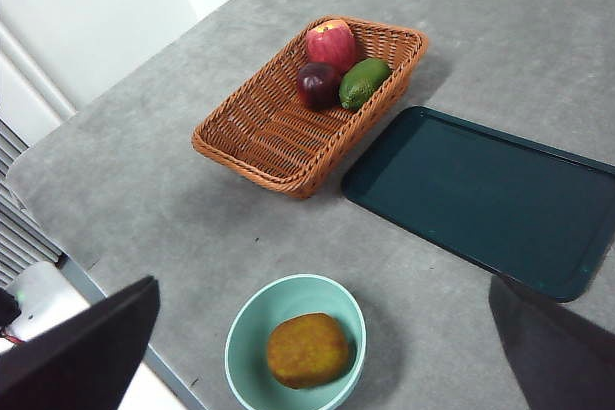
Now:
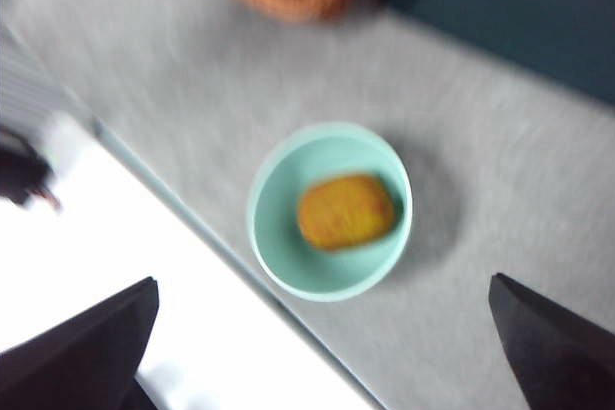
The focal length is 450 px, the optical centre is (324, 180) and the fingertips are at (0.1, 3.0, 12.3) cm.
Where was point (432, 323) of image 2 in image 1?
out of view
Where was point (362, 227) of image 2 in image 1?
[323, 360]
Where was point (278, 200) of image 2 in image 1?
[250, 335]
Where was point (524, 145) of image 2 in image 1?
[448, 302]
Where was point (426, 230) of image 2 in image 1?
[373, 370]
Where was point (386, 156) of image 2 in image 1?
[346, 299]
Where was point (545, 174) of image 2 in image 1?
[464, 326]
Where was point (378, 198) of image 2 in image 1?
[338, 335]
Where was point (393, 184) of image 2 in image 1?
[350, 325]
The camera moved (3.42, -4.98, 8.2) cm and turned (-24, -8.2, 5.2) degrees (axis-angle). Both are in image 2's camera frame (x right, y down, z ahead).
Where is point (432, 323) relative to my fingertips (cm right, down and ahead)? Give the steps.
Same point in image 1: out of view, so can't triangulate
Depth by eye: about 30.9 cm
Right of the camera = (x - centre x) * depth / focal length = (432 - 324) * 30.9 / 450 = 7.4 cm
Down from the camera = (y - centre y) * depth / focal length = (323 - 180) * 30.9 / 450 = 9.8 cm
From the fingertips = (right, down, depth) - fingertips = (7.4, 9.8, 30.9) - (0.1, 3.0, 12.3) = (7.3, 6.8, 18.6) cm
Would closing now pinch that exact spot? no
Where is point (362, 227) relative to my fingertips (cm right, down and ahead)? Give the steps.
Same point in image 1: (323, 360)
Lens distortion: small
Corrected for the turn = (323, 360) rotated by (24, 8.2, -5.2) degrees = (394, 160)
Disparity in y = 160 - 227 = -67 px
Pixels from centre = 160 - 180 = -20 px
Depth = (focal length * move down - pixels from centre * move ahead) / disparity = (450 * (-4.98) - (-20) * 8.2) / (-67) = (-2241 - (-164)) / (-67) = -2077 / (-67) = 31.0 cm
Right of the camera = (x - centre x) * depth / focal length = (362 - 324) * 31.0 / 450 = 2.6 cm
Down from the camera = (y - centre y) * depth / focal length = (227 - 180) * 31.0 / 450 = 3.2 cm
From the fingertips = (right, down, depth) - fingertips = (2.6, 3.2, 31.0) - (0.1, 3.0, 12.3) = (2.5, 0.2, 18.7) cm
Would closing now pinch that exact spot? no
